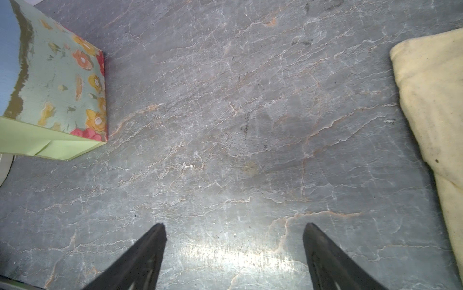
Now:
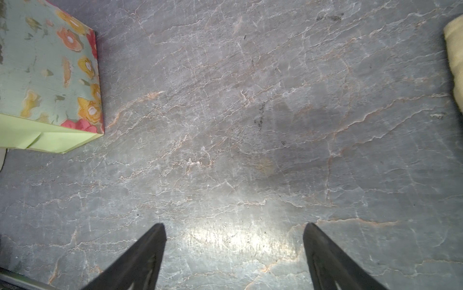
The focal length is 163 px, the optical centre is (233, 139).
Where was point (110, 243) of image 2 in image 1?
[108, 244]
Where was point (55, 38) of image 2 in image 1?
[70, 59]
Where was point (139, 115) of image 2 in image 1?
[139, 124]
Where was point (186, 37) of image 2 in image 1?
[183, 57]
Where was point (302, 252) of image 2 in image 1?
[282, 244]
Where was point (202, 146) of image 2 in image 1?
[195, 151]
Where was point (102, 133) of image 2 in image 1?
[105, 141]
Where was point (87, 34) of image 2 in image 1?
[97, 55]
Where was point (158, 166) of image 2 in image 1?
[155, 170]
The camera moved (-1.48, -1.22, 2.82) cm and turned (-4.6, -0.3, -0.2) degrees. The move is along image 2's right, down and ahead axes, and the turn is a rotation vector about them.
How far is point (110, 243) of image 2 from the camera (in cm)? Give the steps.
In image 1: (108, 244)
Lens distortion: small, but non-square pixels can throw off triangulation
Depth ≈ 25.0 cm
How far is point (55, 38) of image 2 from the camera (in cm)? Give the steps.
In image 1: (70, 59)
Lens distortion: small, but non-square pixels can throw off triangulation
Depth ≈ 23.6 cm
